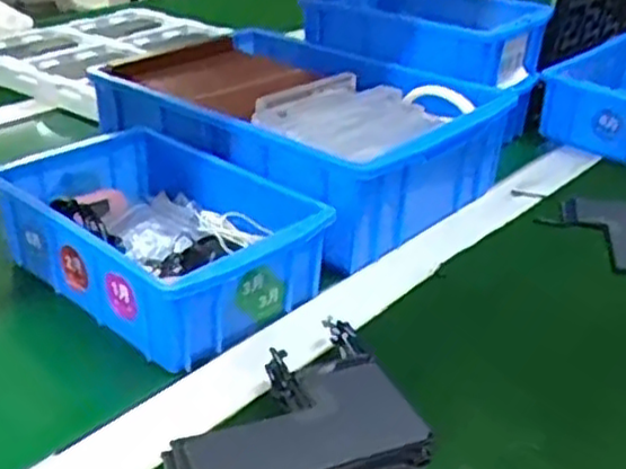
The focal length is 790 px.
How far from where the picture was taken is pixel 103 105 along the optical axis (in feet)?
2.099

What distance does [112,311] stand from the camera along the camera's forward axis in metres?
0.458

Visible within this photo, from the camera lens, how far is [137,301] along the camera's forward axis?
0.432m

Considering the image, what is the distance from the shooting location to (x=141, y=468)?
360 millimetres

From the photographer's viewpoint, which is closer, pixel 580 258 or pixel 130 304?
pixel 130 304

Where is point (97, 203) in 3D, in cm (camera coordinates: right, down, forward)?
(-15.4, -2.2, 55.9)

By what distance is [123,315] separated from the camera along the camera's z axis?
0.446 meters

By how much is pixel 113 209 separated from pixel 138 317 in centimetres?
15.5

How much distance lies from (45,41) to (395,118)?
1.761ft

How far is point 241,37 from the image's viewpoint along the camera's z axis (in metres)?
0.761

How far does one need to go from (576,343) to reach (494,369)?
0.194ft

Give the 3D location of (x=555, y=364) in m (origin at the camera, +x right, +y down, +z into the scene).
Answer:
(0.168, 0.091, 0.558)

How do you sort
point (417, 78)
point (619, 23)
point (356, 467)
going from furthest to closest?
point (619, 23) → point (417, 78) → point (356, 467)

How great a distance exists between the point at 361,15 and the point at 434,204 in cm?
21.0

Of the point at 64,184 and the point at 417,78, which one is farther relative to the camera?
the point at 417,78

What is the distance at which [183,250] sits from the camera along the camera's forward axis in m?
0.514

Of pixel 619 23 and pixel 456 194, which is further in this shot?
pixel 619 23

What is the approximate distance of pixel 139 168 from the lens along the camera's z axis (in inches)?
23.32

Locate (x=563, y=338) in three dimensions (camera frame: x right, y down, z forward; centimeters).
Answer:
(17.5, 7.3, 56.1)

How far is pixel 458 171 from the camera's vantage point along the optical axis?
0.597 meters

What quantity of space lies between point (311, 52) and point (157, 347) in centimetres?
39.9

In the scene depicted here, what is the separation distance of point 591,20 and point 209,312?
0.586m

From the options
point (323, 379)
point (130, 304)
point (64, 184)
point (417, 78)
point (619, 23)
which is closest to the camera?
point (323, 379)
